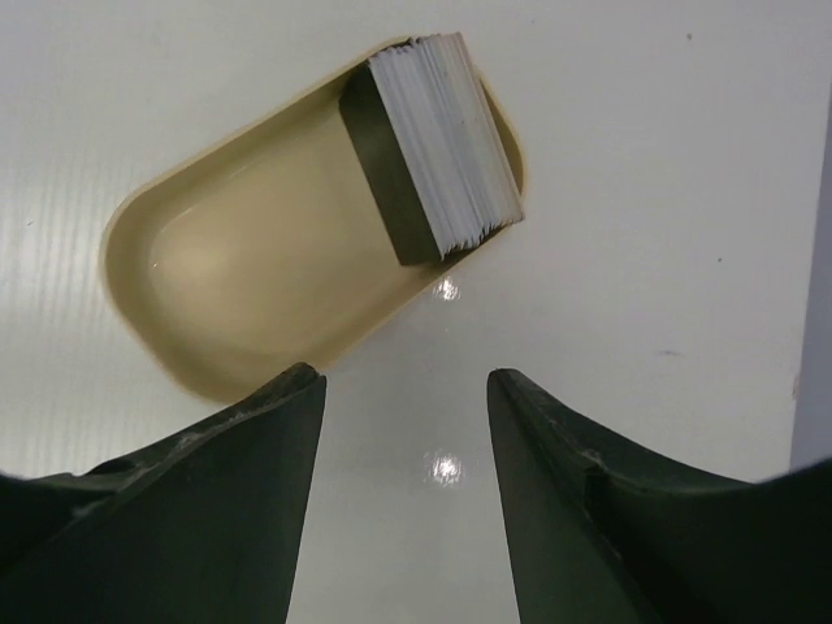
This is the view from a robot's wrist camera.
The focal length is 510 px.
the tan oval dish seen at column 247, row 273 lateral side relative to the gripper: left
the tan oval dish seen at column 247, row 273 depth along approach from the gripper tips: 9.0 cm
